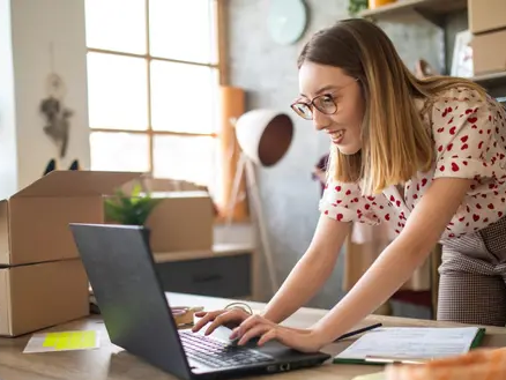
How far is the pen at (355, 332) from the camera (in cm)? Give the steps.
Edges: (334, 340), (382, 325)
Physical size across the line of sight ≈ 9.5 cm
Size in the image = √((382 - 334)² + (340 - 325)²) = 50 px
Focal length ≈ 720 px
Distance from the camera = focal length · physical size / size in the image = 720 · 9.5 / 50 = 136.8 cm
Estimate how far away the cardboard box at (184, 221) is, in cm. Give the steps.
Edges: (146, 221), (214, 221)
Physical size across the line of sight ≈ 32.2 cm
Size in the image = 214 - 146 = 68 px
Distance from the camera = focal length · physical size / size in the image = 720 · 32.2 / 68 = 340.9 cm
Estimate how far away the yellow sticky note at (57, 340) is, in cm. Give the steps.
Edges: (26, 343), (100, 339)
Physical size across the line of sight ≈ 14.1 cm
Size in the image = √((100 - 26)² + (343 - 339)²) = 74 px
Distance from the camera = focal length · physical size / size in the image = 720 · 14.1 / 74 = 137.2 cm
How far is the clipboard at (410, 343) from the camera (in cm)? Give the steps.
Edges: (333, 361), (485, 329)
Physical size across the line of sight ≈ 23.7 cm
Size in the image = √((485 - 333)² + (361 - 329)²) = 155 px
Distance from the camera = focal length · physical size / size in the image = 720 · 23.7 / 155 = 110.1 cm
